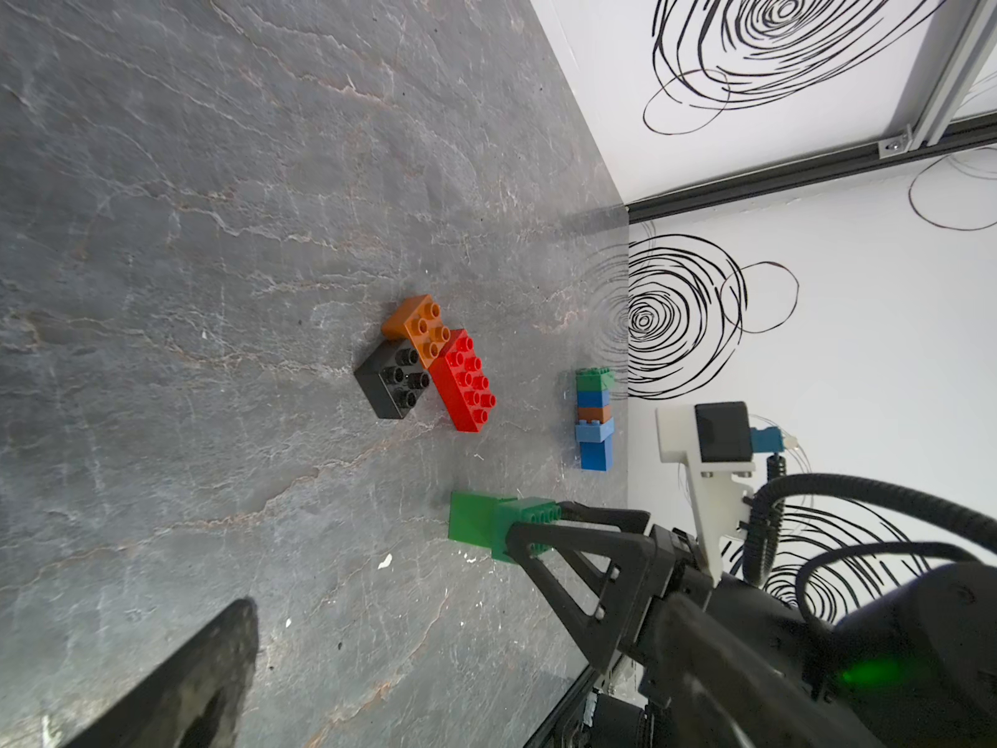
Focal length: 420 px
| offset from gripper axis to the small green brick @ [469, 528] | right by 1.0 cm, down by 13.0 cm |
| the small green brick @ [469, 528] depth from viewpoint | 29.1 cm |
